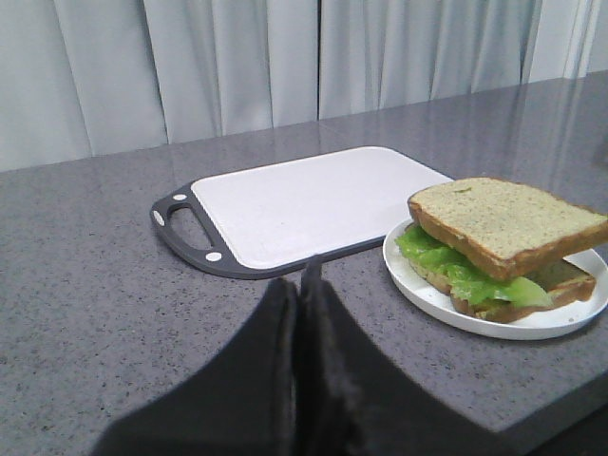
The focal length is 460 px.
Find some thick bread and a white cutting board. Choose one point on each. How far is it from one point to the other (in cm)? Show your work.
Thick bread: pixel (511, 227), depth: about 35.9 cm
White cutting board: pixel (281, 214), depth: about 52.0 cm
Offset in the image plane: about 18.4 cm
Depth offset = 52.0 - 35.9 = 16.1 cm
Straight-line distance = sqrt(offset in the image plane^2 + depth offset^2) = sqrt(18.4^2 + 16.1^2) = 24.4 cm
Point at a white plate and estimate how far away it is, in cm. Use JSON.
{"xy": [552, 323], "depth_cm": 35.2}
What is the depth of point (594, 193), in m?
0.561
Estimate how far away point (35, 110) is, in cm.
66.2
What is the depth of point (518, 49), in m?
1.045
